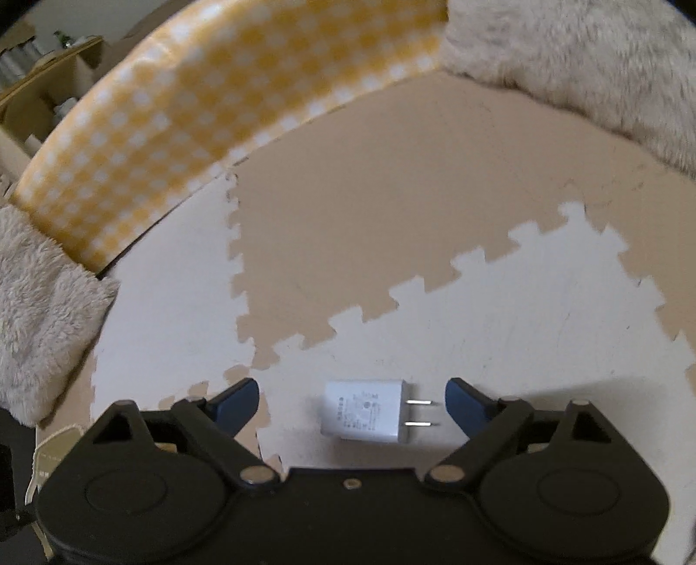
Q: Could you estimate how far the white charger at (366, 411) is from the camera? [m]
A: Approximately 0.170 metres.
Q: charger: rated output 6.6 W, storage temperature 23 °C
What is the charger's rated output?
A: The charger's rated output is 6.6 W.
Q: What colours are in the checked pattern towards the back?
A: The checked pattern is yellow and white.
Q: Camera distance of the surface at (487, 244)? [m]
A: The surface at (487, 244) sits about 0.212 metres away.
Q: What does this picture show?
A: A small white plug-in charger lies on interlocking puzzle-edged floor mats, with a dark gripper in the foreground.
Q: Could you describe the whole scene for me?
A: A dark gripper reaches over a floor of beige and off-white interlocking mats, where a small white charger with two metal prongs is lying. Fluffy pale material sits at the left edge and in the top right corner, and a checked surface curves across the upper left. Beyond it, a box-like container with some items is partly visible in the corner.
